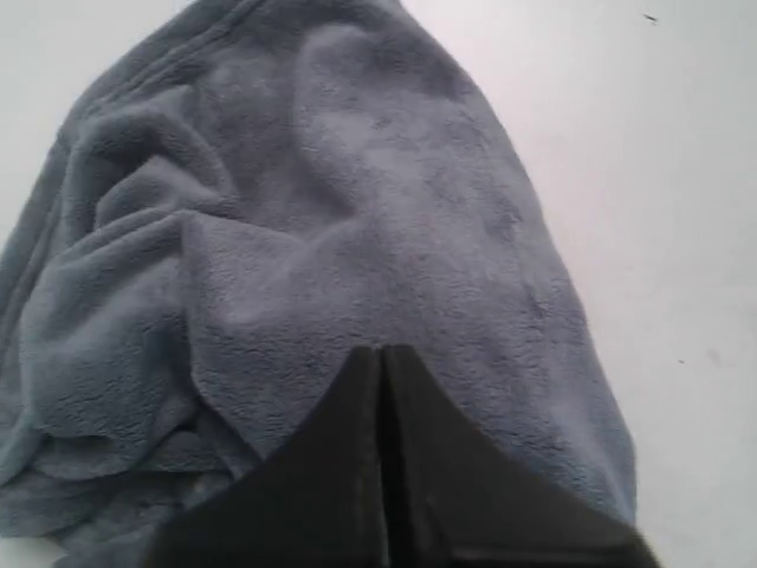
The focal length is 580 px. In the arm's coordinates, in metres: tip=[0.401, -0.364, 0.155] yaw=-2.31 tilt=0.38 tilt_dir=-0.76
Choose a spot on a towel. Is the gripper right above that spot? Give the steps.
Towel: at (285, 188)
Where the gripper would land: (376, 327)
Offset right in the image ≈ -0.044 m
Offset up in the image ≈ 0.069 m
Image right, in the arm's axes = (cos(yaw), sin(yaw)) = (cos(-2.31), sin(-2.31)) = (-0.674, -0.739)
Image up, in the arm's axes = (-sin(yaw), cos(yaw)) = (0.739, -0.674)
Move = offset right × image right + offset up × image up = -0.044 × (-0.674, -0.739) + 0.069 × (0.739, -0.674) = (0.081, -0.014) m
Target = tip + move = (0.401, -0.364) + (0.081, -0.014) = (0.482, -0.378) m
Length of the move = √(0.081² + (-0.014)²) = 0.082 m
Lined up (within 0.02 m)? 0.082 ≥ 0.02, so no
